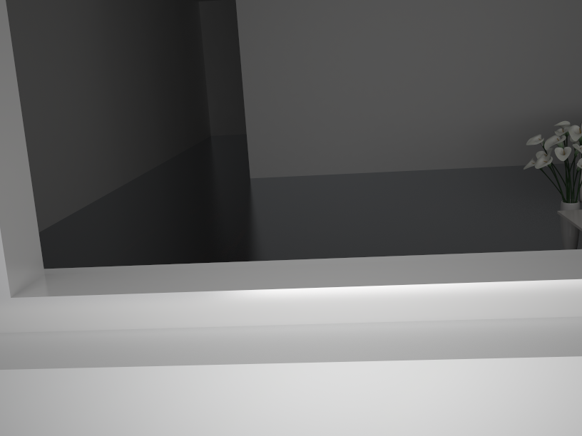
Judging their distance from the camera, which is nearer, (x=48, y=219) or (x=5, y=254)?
(x=5, y=254)

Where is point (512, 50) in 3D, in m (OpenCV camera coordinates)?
(2.25, -1.69, 6.17)

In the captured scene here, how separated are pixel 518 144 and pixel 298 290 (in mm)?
5970

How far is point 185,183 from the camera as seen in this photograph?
6.81 metres

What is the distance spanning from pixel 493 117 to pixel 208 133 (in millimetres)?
5569

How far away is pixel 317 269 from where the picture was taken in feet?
3.51

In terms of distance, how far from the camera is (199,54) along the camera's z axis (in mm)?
10215

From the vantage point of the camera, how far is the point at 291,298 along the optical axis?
1.00 m

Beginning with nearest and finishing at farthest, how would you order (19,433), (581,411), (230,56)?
(581,411)
(19,433)
(230,56)

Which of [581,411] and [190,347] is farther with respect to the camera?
[581,411]

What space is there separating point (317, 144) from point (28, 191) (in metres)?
5.64

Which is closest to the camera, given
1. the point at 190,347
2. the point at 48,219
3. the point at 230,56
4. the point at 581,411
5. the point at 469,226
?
the point at 190,347

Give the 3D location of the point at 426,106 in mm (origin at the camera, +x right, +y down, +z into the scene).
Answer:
(1414, -1159, 6412)

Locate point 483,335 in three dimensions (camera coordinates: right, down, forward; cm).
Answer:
(28, 17, 92)

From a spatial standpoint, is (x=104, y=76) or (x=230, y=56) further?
(x=230, y=56)

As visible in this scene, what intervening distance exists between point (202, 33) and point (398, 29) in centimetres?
503

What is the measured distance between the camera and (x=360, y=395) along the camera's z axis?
4.53 feet

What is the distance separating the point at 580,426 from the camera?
1341 mm

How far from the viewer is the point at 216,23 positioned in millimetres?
10323

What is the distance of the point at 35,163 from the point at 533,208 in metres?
3.99

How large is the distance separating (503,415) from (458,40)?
548 centimetres

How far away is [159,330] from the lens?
1.03 meters

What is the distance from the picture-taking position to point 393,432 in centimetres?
139
